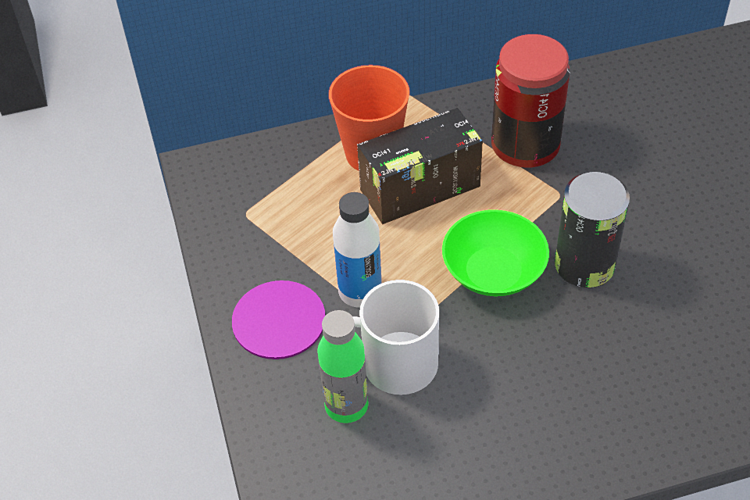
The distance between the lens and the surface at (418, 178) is 1.29 m.
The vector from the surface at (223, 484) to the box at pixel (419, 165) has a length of 0.98 m.
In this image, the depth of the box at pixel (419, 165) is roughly 1.27 m.
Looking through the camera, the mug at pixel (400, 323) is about 1.21 m away.
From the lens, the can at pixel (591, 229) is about 1.18 m away.
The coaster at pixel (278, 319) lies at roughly 1.24 m from the camera.
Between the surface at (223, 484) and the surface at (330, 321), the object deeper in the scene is the surface at (223, 484).
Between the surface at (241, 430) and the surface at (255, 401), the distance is 0.04 m.
